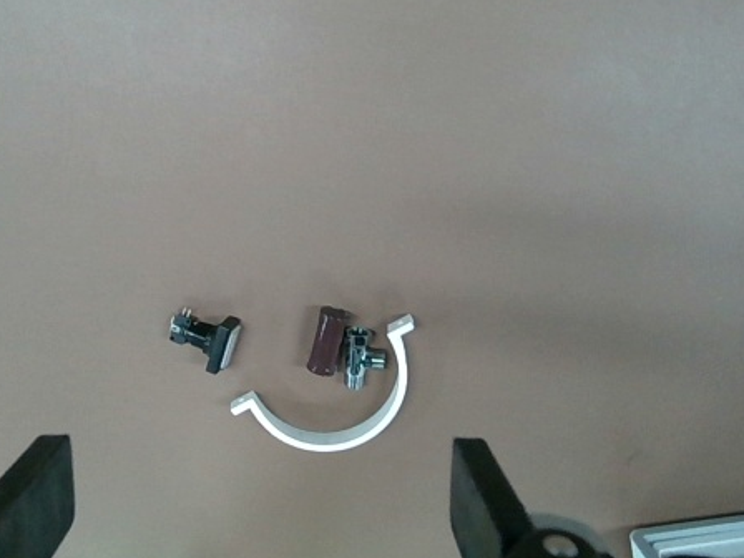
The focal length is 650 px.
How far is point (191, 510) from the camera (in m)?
0.683
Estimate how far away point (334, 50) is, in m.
0.580
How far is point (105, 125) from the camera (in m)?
0.605
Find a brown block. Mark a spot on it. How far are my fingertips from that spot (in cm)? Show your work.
Where the fingertips would meet: pixel (262, 474), depth ≈ 16.4 cm
Brown block: pixel (324, 336), depth ≈ 60.8 cm
Ahead = object depth - fingertip depth = 60.8 - 16.4 = 44.4 cm
Right of the fingertips ≈ 3.1 cm
Down from the fingertips ≈ 3.7 cm
Total distance = sqrt(ahead^2 + right^2 + down^2) = sqrt(44.4^2 + 3.1^2 + 3.7^2) = 44.7 cm
